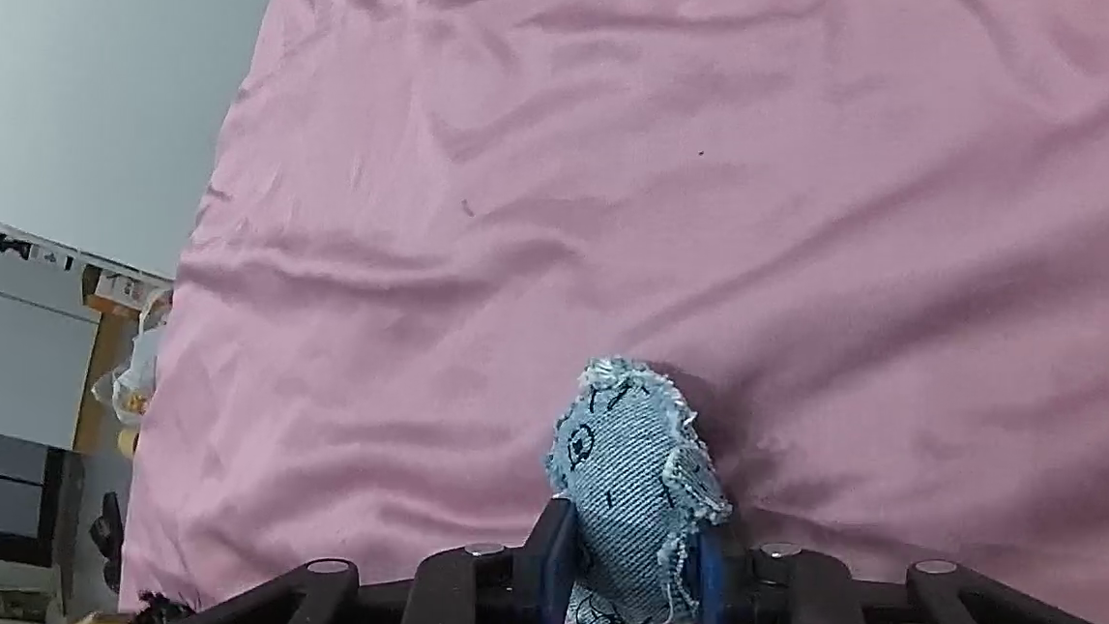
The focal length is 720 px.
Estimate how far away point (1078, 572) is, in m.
0.11
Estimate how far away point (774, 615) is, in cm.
9.3
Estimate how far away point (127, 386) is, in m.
1.19
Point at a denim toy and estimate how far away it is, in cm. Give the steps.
Position in the image: (629, 479)
Edges: (576, 509), (722, 489)
Size in the image = √((722 − 576)² + (509 − 489)²) = 147 px
Physical size ≈ 2.8 cm
Depth = focal length × physical size ÷ size in the image = 720 × 2.8 ÷ 147 = 13.7 cm
